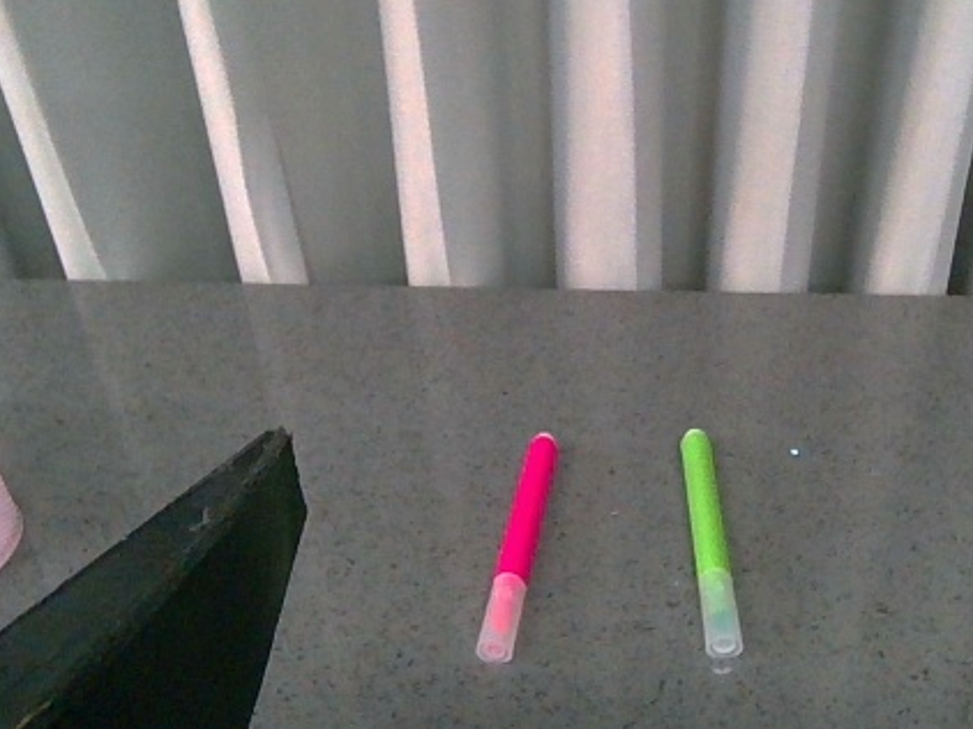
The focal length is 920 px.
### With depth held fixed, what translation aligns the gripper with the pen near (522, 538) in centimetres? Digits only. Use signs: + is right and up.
[-3.9, -26.4]

